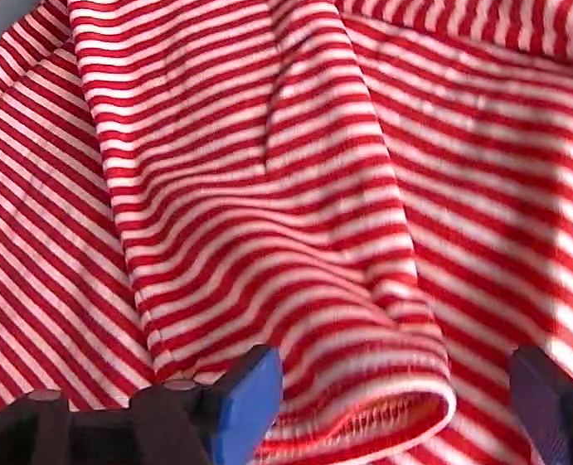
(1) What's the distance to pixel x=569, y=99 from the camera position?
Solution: ~18.4 cm.
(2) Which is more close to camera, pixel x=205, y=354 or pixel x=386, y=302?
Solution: Pixel x=386, y=302.
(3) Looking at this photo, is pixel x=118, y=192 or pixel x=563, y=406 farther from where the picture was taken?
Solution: Pixel x=118, y=192.
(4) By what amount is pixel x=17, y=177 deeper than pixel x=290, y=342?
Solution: ~11.8 cm.
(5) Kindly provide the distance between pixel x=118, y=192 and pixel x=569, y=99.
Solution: ~18.7 cm.
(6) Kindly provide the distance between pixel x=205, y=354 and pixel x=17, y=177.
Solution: ~16.2 cm.
